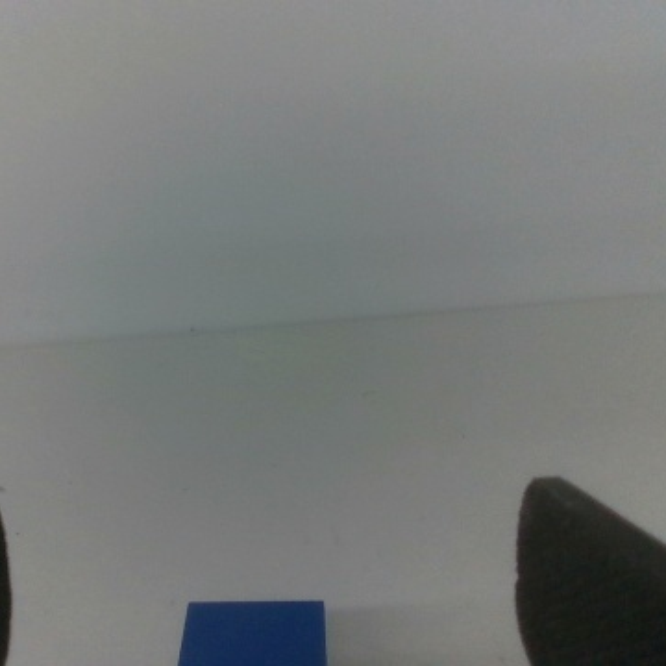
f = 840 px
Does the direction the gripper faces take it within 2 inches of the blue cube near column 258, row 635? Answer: no
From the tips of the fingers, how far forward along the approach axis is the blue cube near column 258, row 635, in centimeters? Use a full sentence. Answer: Along the tool axis, the blue cube near column 258, row 635 sits beyond the tool tip by 13.5 centimeters.
